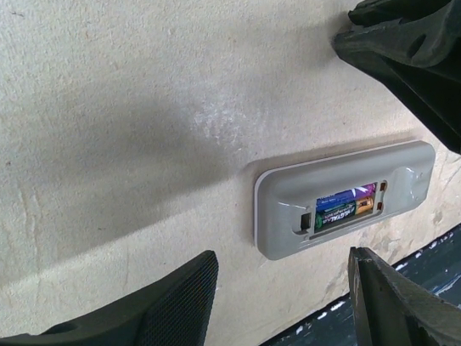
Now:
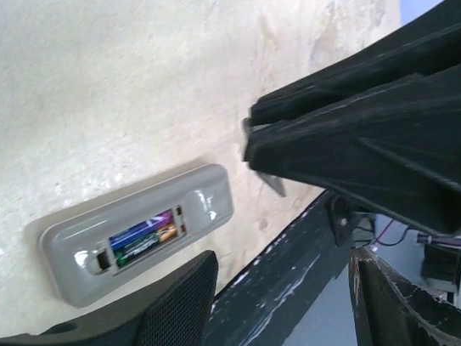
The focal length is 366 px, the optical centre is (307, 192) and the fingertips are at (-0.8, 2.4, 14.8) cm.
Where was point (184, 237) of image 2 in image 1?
[378, 215]
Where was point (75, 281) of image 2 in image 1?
[275, 233]
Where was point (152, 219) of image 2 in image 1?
[357, 189]
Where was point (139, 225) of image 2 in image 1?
[345, 192]
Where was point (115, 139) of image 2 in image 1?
[346, 92]
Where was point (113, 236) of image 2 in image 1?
[321, 198]
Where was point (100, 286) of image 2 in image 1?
[294, 244]
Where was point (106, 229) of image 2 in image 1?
[317, 188]
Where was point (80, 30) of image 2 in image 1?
out of view
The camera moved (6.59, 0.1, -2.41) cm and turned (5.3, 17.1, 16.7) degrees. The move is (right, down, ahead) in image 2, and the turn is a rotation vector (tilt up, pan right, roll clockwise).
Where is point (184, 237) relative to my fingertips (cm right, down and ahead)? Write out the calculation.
Match in image 1: (378, 215)
Lens distortion: small
Corrected for the turn = (378, 215) rotated by (-5.3, -17.1, -16.7) degrees = (278, 243)
Shift in x = 278 − 184 = 94 px
Pixels from centre = 278 − 307 = -29 px
Depth = (focal length × move right − pixels from centre × move ahead) ÷ shift = (366 × 6.59 − (-29) × (-2.41)) ÷ 94 = (2411.94 − 69.89) ÷ 94 = 2342.05 ÷ 94 = 24.9 cm
Right of the camera = (x − centre x) × depth ÷ focal length = (184 − 307) × 24.9 ÷ 366 = -8.4 cm
Down from the camera = (y − centre y) × depth ÷ focal length = (237 − 192) × 24.9 ÷ 366 = 3.1 cm
Offset = (right, down, depth) − fingertips = (-8.4, 3.1, 24.9) − (-0.8, 2.4, 14.8) = (-7.6, 0.7, 10.1) cm
Between the fingers? no
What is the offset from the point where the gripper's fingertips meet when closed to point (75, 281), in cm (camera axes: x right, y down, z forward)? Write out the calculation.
Match in image 1: (275, 233)
Lens distortion: small
Corrected for the turn = (275, 233) rotated by (-5.3, -17.1, -16.7) degrees = (179, 297)
Shift in x = 179 − 75 = 104 px
Pixels from centre = 179 − 307 = -128 px
Depth = (focal length × move right − pixels from centre × move ahead) ÷ shift = (366 × 6.59 − (-128) × (-2.41)) ÷ 104 = (2411.94 − 308.48) ÷ 104 = 2103.46 ÷ 104 = 20.2 cm
Right of the camera ≈ -13.0 cm
Down from the camera ≈ 5.0 cm
Offset = (right, down, depth) − fingertips = (-13.0, 5.0, 20.2) − (-0.8, 2.4, 14.8) = (-12.2, 2.6, 5.4) cm
Between the fingers? no
